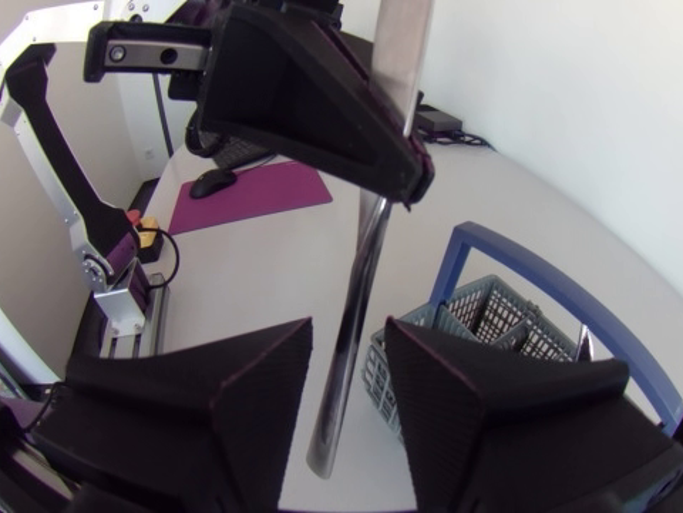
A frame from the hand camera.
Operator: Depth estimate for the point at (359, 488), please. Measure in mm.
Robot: 252
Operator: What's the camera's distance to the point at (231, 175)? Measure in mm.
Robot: 737
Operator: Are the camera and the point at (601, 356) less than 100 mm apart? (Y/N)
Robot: N
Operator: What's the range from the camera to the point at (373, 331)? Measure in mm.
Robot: 405
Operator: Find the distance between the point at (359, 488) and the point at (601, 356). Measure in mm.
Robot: 356
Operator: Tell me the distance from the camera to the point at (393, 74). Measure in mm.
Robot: 78
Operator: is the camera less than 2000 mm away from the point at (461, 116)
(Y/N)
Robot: Y
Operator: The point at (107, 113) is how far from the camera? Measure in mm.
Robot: 1842
